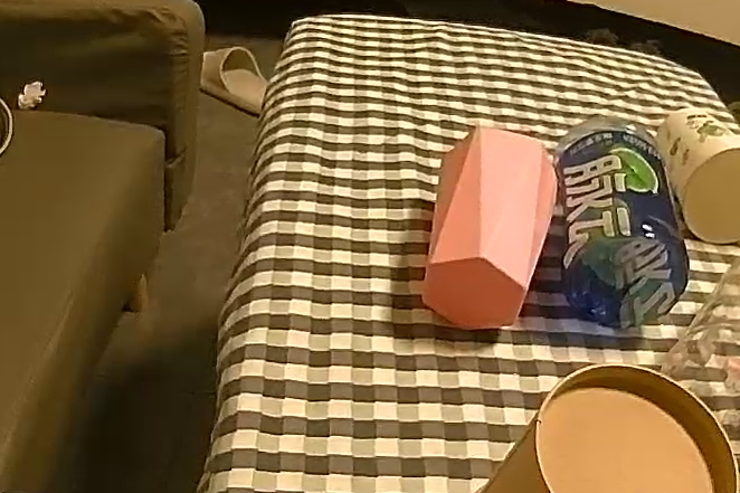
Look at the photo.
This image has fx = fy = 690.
The side of the image the pink cup at (486, 242) must move toward to reach the white cup at (721, 174) is the right.
Which way the blue cup at (620, 236) moves to reach the pink cup at (486, 242), left or right in the image: left.
